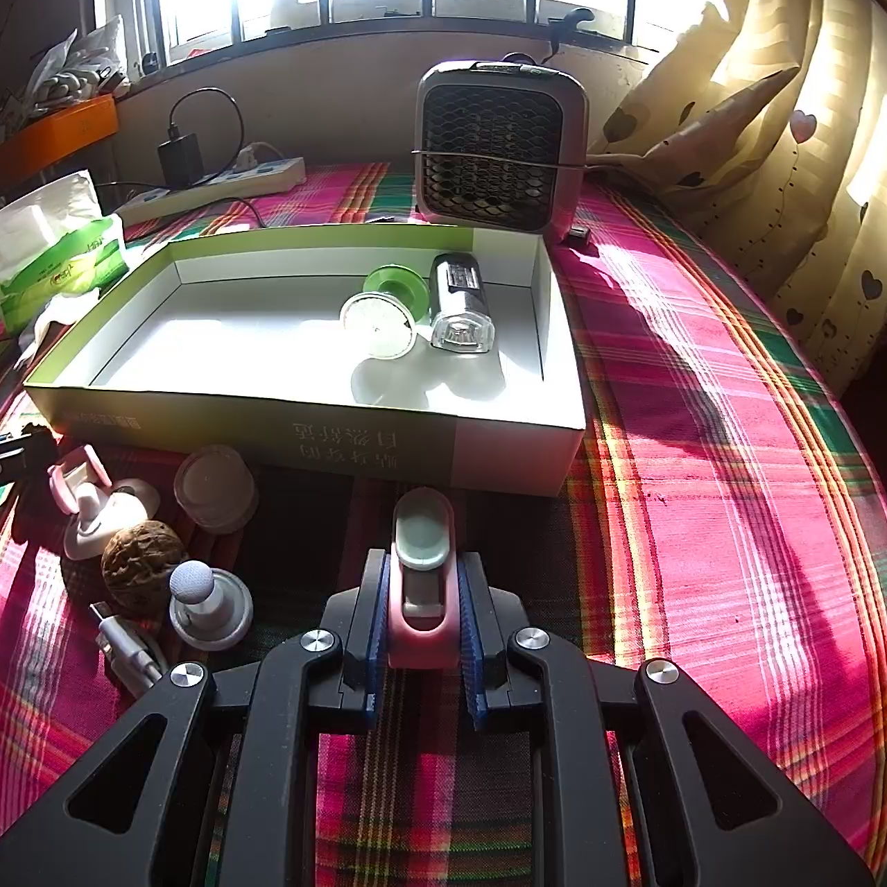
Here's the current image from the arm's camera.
[INFO] 3D dist the pink toy near (422, 622) to the box near (218, 340) (cm): 18
